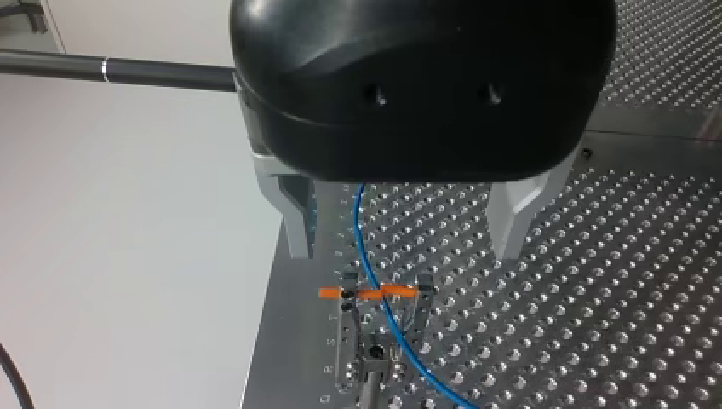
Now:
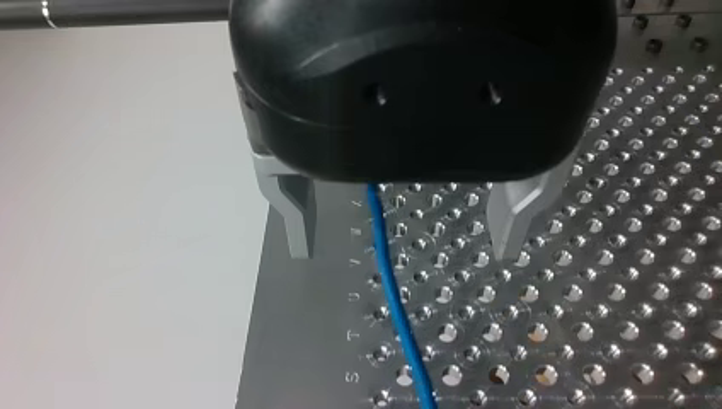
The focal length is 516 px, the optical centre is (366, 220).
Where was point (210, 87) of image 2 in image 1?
[234, 143]
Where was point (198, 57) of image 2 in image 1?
[225, 119]
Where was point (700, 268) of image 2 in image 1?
[559, 296]
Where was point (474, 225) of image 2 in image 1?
[418, 257]
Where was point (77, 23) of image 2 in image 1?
[127, 80]
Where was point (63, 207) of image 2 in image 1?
[123, 218]
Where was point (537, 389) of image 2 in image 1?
[446, 357]
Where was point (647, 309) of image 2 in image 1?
[522, 317]
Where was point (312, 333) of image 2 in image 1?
[306, 313]
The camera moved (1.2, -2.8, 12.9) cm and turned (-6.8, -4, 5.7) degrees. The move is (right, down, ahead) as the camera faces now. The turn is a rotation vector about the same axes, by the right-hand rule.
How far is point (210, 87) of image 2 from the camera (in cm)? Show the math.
Match in image 1: (234, 143)
Lens distortion: small
Corrected for the turn = (234, 143) rotated by (6.8, 4, -5.7) degrees = (259, 93)
Disparity in x = 259 − 210 = 49 px
Pixels from centre = 259 − 366 = -107 px
Depth = (focal length × move right − pixels from centre × move ahead) ÷ disparity = (516 × 1.2 − (-107) × 12.9) ÷ 49 = (619.2 − (-1380.3)) ÷ 49 = 1999.5 ÷ 49 = 40.8 cm
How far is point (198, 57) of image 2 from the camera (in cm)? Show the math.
Match in image 1: (225, 119)
Lens distortion: small
Corrected for the turn = (225, 119) rotated by (6.8, 4, -5.7) degrees = (247, 69)
Disparity in x = 247 − 198 = 49 px
Pixels from centre = 247 − 366 = -119 px
Depth = (focal length × move right − pixels from centre × move ahead) ÷ disparity = (516 × 1.2 − (-119) × 12.9) ÷ 49 = (619.2 − (-1535.1)) ÷ 49 = 2154.3 ÷ 49 = 44.0 cm
